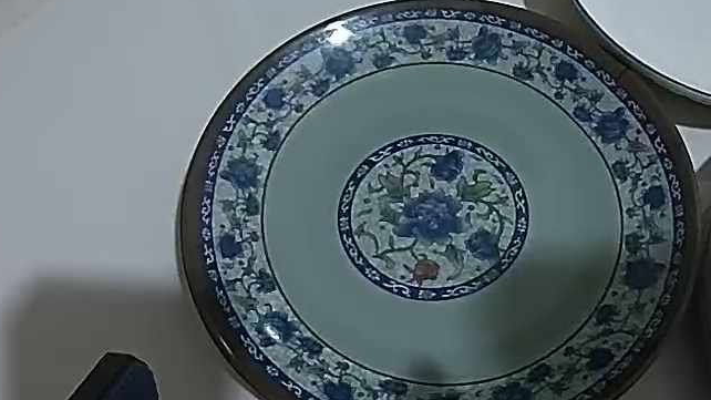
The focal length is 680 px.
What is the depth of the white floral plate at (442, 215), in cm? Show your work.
Physical size ≈ 19.4 cm
Edge pixels: (181, 228), (694, 228)
Size in the image = 694 - 181 = 513 px
Depth = focal length * physical size / size in the image = 680 * 19.4 / 513 = 25.7 cm
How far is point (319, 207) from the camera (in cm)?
26.6
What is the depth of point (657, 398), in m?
0.23
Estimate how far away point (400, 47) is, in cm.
30.3
